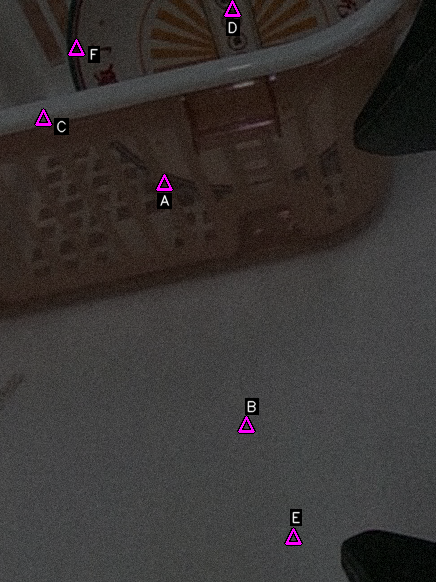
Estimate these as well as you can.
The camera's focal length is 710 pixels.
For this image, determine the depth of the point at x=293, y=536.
That's 35.3 cm.
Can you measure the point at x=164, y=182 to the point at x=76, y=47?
About 10.9 cm.
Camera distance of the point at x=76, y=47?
Estimated at 44.3 cm.
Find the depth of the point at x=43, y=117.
Maybe 36.2 cm.
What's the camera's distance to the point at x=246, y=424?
Its depth is about 40.4 cm.
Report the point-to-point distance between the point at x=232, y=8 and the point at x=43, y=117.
Roughly 15.1 cm in a straight line.
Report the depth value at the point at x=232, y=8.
The depth is 44.0 cm.
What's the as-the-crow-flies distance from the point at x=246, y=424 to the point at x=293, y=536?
They're about 7.3 cm apart.
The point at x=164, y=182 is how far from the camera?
40.6 cm from the camera.
